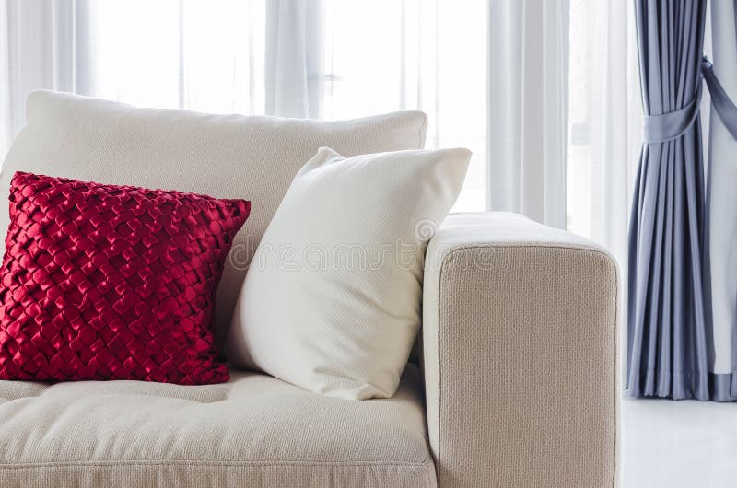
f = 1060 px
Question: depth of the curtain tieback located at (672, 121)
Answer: About 9 ft.

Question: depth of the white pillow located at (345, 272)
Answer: About 6 ft.

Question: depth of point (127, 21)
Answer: About 10 ft.

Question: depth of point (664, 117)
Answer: About 9 ft.

